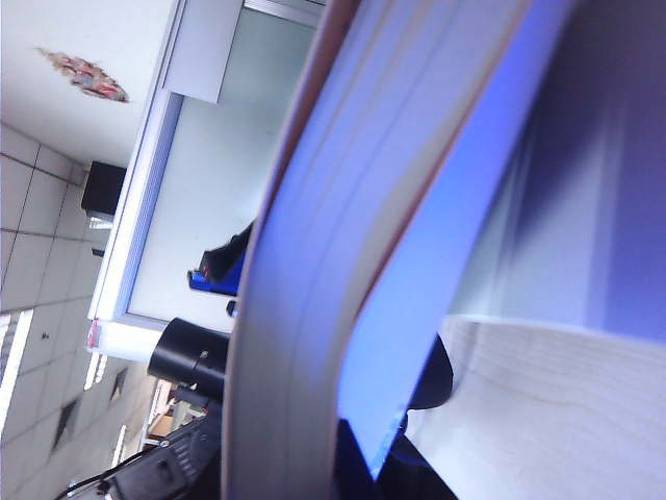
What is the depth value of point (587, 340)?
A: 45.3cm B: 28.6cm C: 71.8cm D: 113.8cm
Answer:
B
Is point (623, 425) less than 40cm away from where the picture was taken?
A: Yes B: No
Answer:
A
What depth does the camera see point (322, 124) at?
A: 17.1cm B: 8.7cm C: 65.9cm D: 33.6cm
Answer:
B
